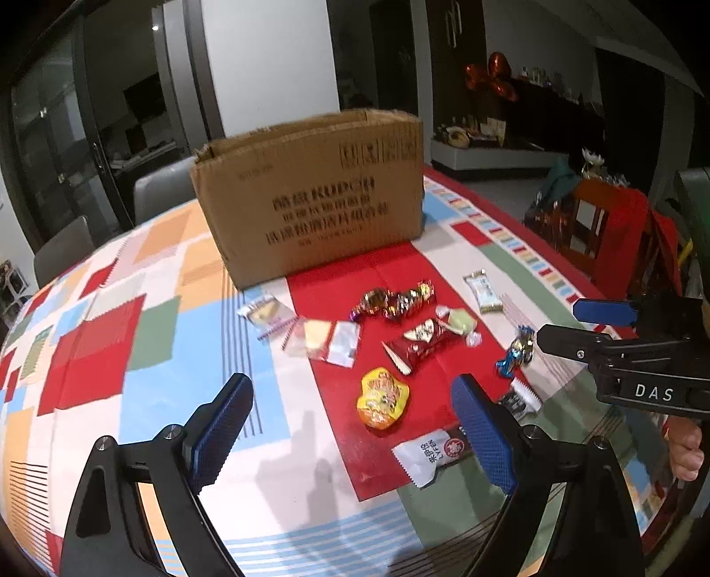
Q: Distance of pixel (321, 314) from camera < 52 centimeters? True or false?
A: True
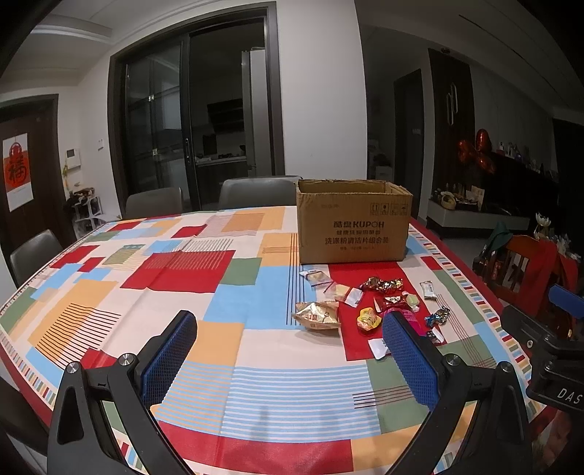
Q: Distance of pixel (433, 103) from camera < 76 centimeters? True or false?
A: False
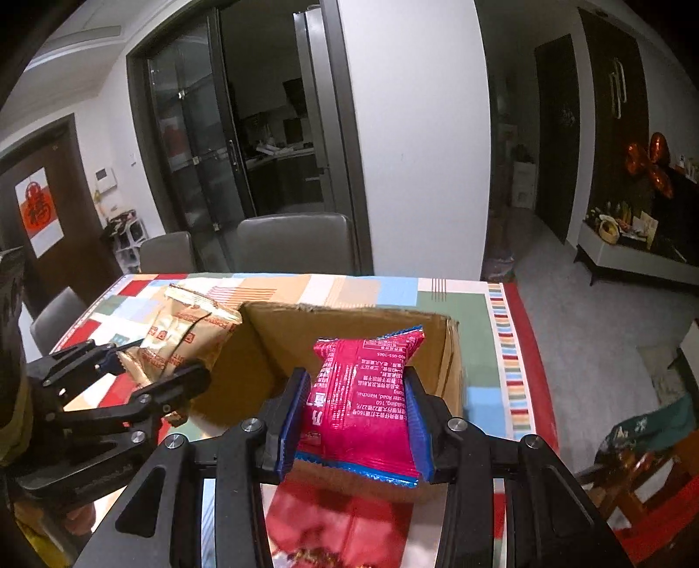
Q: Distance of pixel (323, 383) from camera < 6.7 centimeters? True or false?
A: False
